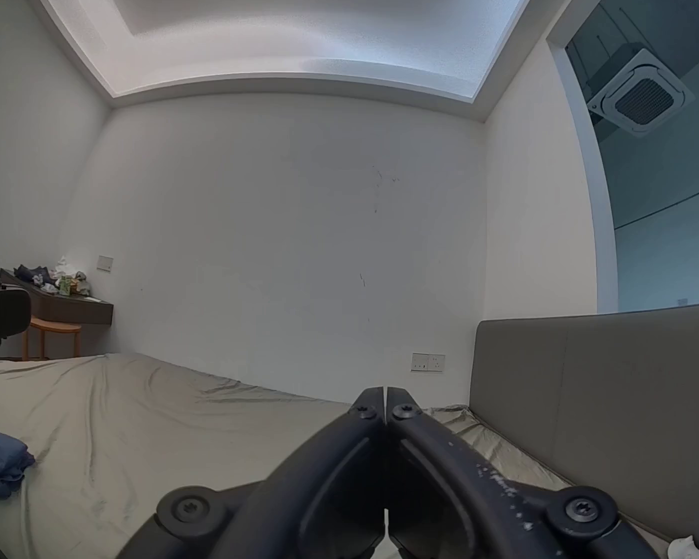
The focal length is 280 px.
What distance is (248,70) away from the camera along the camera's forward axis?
1635 millimetres

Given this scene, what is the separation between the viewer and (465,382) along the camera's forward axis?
4.559ft

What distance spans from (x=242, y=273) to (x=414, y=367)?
1.053 metres

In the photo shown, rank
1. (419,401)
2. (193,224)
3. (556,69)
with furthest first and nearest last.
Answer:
(193,224), (419,401), (556,69)

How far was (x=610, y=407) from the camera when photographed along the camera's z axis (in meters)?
0.429

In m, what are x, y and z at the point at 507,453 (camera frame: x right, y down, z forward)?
(0.533, 0.631, 0.779)

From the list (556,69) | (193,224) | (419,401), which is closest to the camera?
(556,69)

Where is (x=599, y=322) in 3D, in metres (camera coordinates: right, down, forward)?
(0.641, 0.122, 0.536)

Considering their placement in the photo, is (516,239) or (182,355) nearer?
(516,239)

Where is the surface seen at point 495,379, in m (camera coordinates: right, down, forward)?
(0.627, 0.450, 1.082)

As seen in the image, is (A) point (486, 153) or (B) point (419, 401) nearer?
(B) point (419, 401)

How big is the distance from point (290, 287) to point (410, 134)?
47.04 inches

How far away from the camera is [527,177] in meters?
1.079

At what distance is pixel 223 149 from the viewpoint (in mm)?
1626

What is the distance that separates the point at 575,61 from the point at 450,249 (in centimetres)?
318.6

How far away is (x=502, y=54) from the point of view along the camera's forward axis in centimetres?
103.9

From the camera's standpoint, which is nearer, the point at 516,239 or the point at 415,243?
the point at 516,239

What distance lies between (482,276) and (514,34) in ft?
4.454

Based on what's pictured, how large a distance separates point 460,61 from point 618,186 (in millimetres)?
3781

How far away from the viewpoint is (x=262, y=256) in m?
1.518

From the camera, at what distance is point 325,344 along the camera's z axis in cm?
144.7

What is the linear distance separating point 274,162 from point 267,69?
31.72 inches

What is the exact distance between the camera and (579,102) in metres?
0.727
